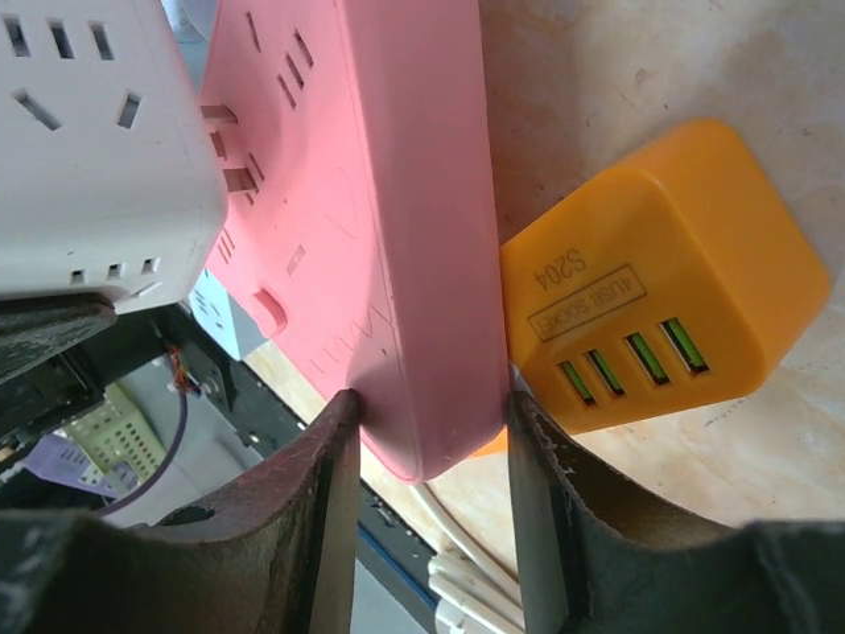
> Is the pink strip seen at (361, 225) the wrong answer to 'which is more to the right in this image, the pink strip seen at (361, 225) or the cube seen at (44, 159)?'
No
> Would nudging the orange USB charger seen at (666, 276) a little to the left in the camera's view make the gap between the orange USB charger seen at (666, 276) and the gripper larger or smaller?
Smaller
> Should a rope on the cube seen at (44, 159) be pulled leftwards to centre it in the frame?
No
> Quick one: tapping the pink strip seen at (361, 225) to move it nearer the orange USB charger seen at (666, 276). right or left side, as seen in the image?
Left
